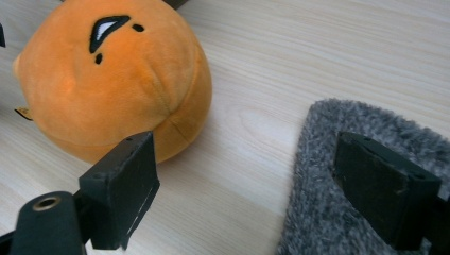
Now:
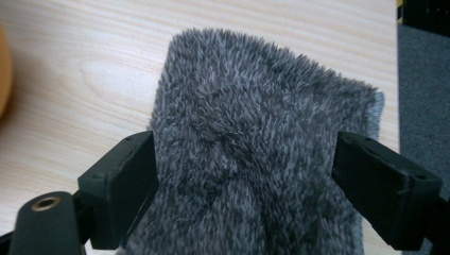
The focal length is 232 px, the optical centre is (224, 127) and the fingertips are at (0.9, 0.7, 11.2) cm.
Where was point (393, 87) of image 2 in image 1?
out of view
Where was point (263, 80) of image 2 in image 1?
[394, 143]
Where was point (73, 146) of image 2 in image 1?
[235, 168]
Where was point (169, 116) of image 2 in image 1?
[311, 158]
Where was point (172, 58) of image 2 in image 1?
[315, 117]
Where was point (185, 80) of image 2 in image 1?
[325, 134]
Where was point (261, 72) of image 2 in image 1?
[392, 137]
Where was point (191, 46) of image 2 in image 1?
[333, 110]
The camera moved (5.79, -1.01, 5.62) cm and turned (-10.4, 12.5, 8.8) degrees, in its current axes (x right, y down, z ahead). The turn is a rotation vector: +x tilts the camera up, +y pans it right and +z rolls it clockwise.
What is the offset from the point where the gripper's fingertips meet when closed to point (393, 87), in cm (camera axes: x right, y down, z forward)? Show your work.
Match in image 1: out of view, so can't triangulate
Depth by eye ≈ 16.5 cm
Right of the camera ≈ 12.2 cm
Down from the camera ≈ -2.9 cm
Offset = (right, down, depth) - fingertips = (12.2, -2.9, 16.5) - (0.9, 0.7, 11.2) = (11.3, -3.6, 5.3) cm
Between the fingers? no
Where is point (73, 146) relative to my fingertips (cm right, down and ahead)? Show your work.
Match in image 1: (235, 168)
Lens distortion: small
With the camera's turn undone = (235, 168) rotated by (10.4, -12.5, -8.8) degrees = (187, 127)
Parallax in x = 187 - 73 = 114 px
Pixels from centre = 187 - 224 = -37 px
Depth = (focal length × move right - pixels from centre × move ahead) / parallax = (232 × 5.79 - (-37) × 5.62) / 114 = (1343.28 - (-207.94)) / 114 = 1551.22 / 114 = 13.6 cm
Right of the camera = (x - centre x) × depth / focal length = (73 - 224) × 13.6 / 232 = -8.9 cm
Down from the camera = (y - centre y) × depth / focal length = (146 - 127) × 13.6 / 232 = 1.1 cm
Offset = (right, down, depth) - fingertips = (-8.9, 1.1, 13.6) - (0.9, 0.7, 11.2) = (-9.8, 0.4, 2.4) cm
Between the fingers? no
